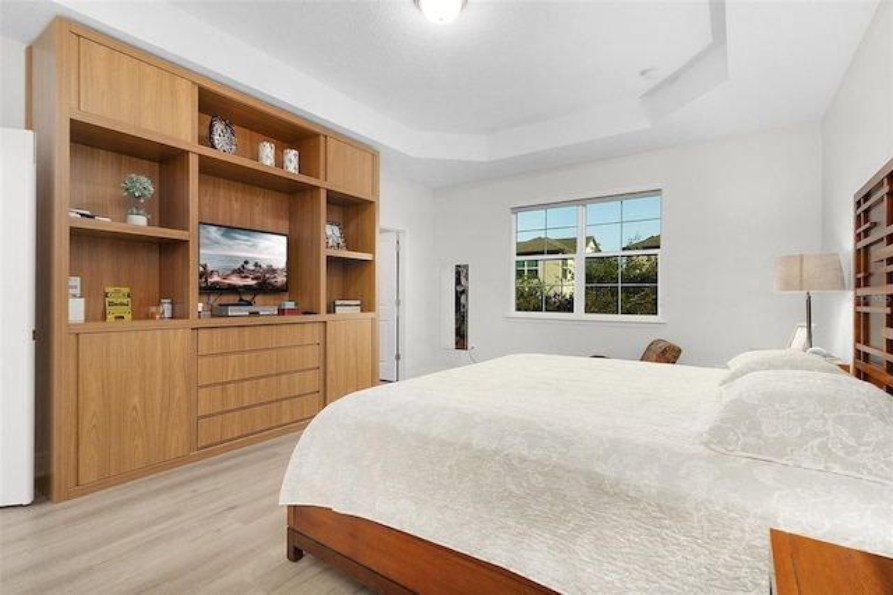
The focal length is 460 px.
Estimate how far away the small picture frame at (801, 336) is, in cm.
351.0
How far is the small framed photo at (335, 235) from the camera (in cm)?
453.5
